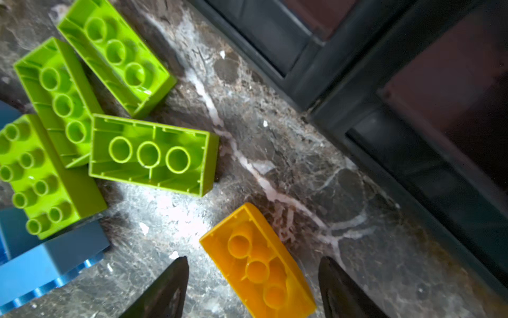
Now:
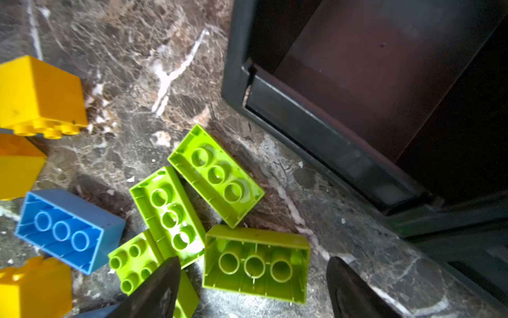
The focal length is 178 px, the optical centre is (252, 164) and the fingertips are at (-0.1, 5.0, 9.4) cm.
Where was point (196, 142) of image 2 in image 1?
[97, 14]
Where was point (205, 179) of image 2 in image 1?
[102, 56]
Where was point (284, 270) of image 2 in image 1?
[181, 160]
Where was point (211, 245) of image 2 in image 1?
[101, 127]
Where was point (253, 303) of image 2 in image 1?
[164, 212]
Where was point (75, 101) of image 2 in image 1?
out of view
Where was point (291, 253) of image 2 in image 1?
[190, 141]
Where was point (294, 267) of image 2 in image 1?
[192, 157]
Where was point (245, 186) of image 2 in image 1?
[150, 70]
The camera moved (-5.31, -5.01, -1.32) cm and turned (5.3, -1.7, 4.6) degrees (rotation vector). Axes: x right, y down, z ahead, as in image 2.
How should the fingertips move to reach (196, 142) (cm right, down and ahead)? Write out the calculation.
Same point in image 1: (97, 14)
Lens distortion: small
With the camera's turn undone = (97, 14) rotated by (-5.3, 1.7, -4.6) degrees = (106, 55)
Parallax in x = 106 - 196 = -90 px
Pixels from centre = 106 - 252 = -146 px
Depth = (focal length * move right - pixels from centre * move ahead) / parallax = (178 * (-5.31) - (-146) * (-1.32)) / (-90) = (-945.18 - 192.72) / (-90) = -1137.9 / (-90) = 12.6 cm
Right of the camera ≈ -4.0 cm
Down from the camera ≈ -1.4 cm
From the fingertips = (right, down, depth) - fingertips = (-4.0, -1.4, 12.6) - (-0.1, 5.0, 9.4) = (-3.9, -6.4, 3.2) cm
Between the fingers? no
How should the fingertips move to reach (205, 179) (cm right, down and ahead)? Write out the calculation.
Same point in image 1: (102, 56)
Lens distortion: small
With the camera's turn undone = (102, 56) rotated by (-5.3, 1.7, -4.6) degrees = (110, 91)
Parallax in x = 110 - 205 = -95 px
Pixels from centre = 110 - 252 = -142 px
Depth = (focal length * move right - pixels from centre * move ahead) / parallax = (178 * (-5.31) - (-142) * (-1.32)) / (-95) = (-945.18 - 187.44) / (-95) = -1132.62 / (-95) = 11.9 cm
Right of the camera = (x - centre x) * depth / focal length = (205 - 252) * 11.9 / 178 = -3.1 cm
Down from the camera = (y - centre y) * depth / focal length = (179 - 164) * 11.9 / 178 = 1.0 cm
From the fingertips = (right, down, depth) - fingertips = (-3.1, 1.0, 11.9) - (-0.1, 5.0, 9.4) = (-3.0, -4.0, 2.5) cm
Between the fingers? no
